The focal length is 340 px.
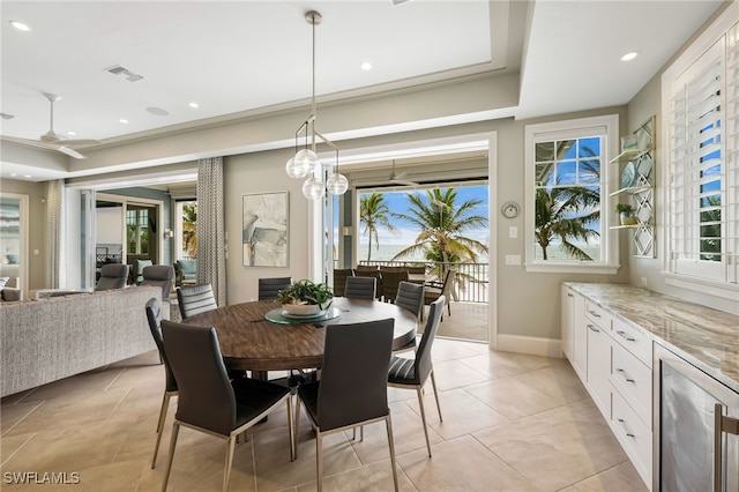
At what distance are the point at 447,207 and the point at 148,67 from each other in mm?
6239

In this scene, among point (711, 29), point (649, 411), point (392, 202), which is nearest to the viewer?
point (649, 411)

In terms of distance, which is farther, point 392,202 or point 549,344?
point 392,202

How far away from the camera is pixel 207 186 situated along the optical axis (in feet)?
18.7

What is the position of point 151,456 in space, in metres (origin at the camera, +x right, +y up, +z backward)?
(-1.31, -1.27, -2.05)

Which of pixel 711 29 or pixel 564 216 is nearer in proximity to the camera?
pixel 711 29

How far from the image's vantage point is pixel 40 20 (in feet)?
8.95

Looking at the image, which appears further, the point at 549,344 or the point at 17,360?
the point at 549,344

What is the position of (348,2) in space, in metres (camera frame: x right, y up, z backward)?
(-0.16, 1.80, -2.52)

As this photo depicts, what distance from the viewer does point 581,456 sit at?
2062 millimetres

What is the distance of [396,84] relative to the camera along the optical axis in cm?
384

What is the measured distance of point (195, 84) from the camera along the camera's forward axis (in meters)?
3.85

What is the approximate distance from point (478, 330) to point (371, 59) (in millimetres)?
3858

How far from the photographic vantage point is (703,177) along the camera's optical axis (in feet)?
6.91

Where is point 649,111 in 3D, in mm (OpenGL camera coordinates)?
(2415, 1160, -2938)

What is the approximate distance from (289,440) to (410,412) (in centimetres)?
92

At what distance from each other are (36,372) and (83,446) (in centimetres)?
98

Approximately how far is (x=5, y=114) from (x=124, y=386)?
441 cm

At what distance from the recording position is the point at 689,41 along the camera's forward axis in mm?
2291

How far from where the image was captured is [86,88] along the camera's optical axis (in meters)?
3.95

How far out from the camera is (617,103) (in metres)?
3.44

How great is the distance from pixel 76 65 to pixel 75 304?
242 cm

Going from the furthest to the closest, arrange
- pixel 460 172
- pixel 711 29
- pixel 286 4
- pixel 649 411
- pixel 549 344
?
1. pixel 460 172
2. pixel 549 344
3. pixel 286 4
4. pixel 711 29
5. pixel 649 411
